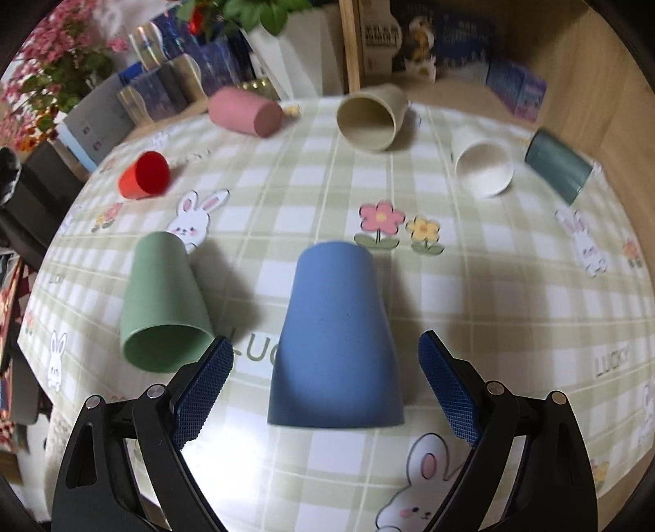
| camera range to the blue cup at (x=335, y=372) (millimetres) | 100 |
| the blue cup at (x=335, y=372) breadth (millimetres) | 56 |
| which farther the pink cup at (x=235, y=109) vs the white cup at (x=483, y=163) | pink cup |
